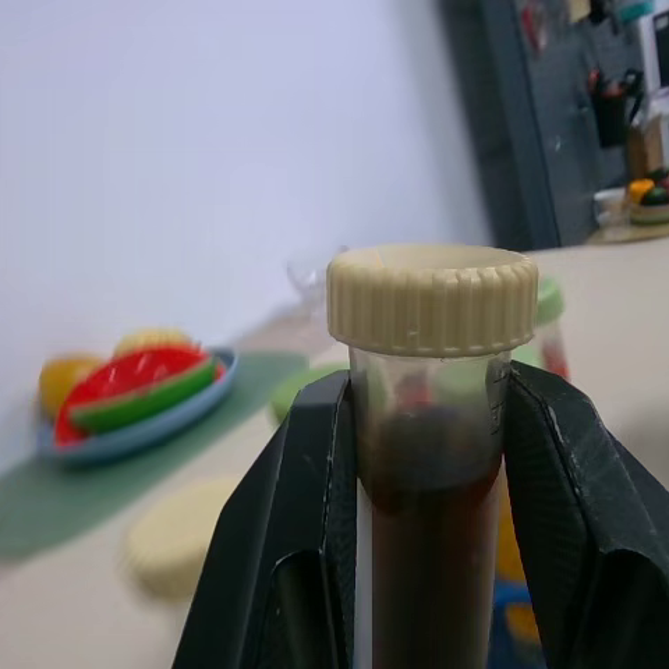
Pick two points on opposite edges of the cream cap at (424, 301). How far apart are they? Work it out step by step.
Real span ≈ 3.1 cm
Endpoints: (326, 301), (537, 301)
Span in the image = 537 - 326 = 211 px
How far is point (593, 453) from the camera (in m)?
0.068
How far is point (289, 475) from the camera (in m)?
0.068
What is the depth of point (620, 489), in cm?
6.3
